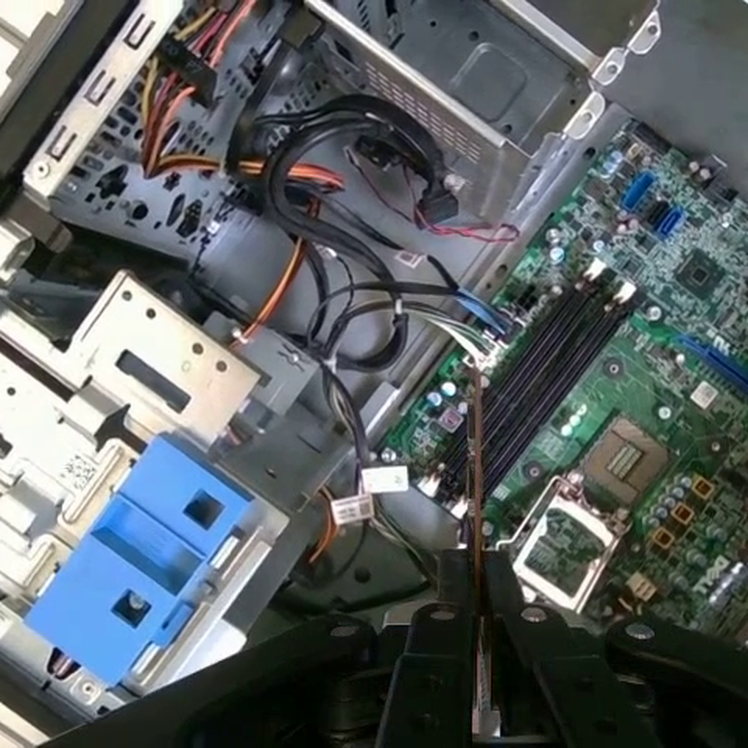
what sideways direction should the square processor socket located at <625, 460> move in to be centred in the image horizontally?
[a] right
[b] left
b
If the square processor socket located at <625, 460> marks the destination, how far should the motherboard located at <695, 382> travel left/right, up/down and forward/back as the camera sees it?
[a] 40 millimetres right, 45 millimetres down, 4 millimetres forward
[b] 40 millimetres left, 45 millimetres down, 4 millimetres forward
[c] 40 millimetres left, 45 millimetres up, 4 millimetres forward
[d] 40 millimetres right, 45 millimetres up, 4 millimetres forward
b
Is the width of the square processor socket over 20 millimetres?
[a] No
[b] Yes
b
